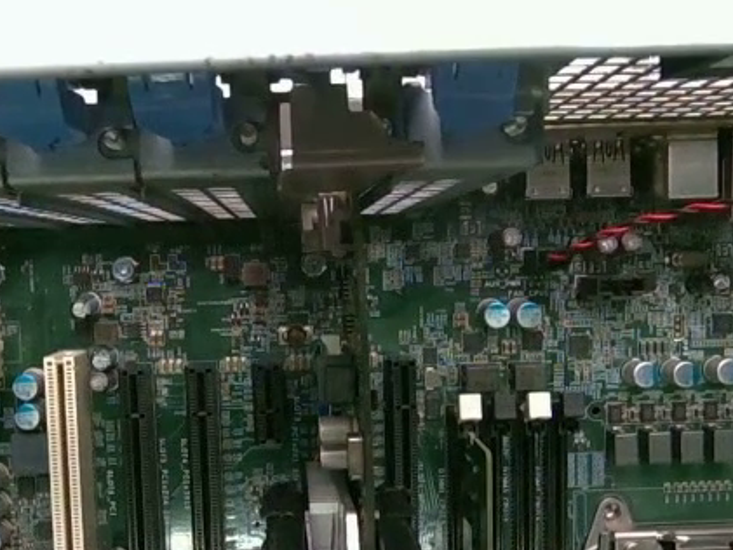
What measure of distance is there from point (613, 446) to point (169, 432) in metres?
0.140

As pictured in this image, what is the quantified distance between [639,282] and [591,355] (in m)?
0.028

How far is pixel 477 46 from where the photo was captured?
66 millimetres

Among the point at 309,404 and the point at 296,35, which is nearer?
the point at 296,35

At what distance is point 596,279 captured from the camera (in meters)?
0.219

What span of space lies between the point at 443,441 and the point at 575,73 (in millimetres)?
121

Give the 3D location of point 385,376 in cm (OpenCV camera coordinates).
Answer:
(0.6, 3.1, 21.3)

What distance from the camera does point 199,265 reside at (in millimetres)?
210

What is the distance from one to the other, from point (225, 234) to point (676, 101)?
127mm

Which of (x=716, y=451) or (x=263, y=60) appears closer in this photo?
(x=263, y=60)

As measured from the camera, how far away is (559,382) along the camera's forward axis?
0.222 meters

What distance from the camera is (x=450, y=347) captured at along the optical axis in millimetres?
218

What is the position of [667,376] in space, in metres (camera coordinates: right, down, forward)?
(0.094, 0.032, 0.223)

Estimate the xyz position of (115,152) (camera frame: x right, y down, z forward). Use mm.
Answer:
(-38, -19, 102)

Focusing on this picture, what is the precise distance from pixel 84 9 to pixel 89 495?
17.7cm

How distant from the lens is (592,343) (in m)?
0.223

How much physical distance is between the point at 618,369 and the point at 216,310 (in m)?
0.128

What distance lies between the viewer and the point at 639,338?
0.737 ft

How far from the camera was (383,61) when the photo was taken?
6.6 centimetres

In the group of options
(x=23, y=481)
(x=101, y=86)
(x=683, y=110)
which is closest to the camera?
(x=101, y=86)

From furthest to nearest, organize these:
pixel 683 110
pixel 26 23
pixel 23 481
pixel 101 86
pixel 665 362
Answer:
pixel 665 362 → pixel 23 481 → pixel 683 110 → pixel 101 86 → pixel 26 23

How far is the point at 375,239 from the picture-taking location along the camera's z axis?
216 mm

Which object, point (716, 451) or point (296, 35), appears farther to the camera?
point (716, 451)
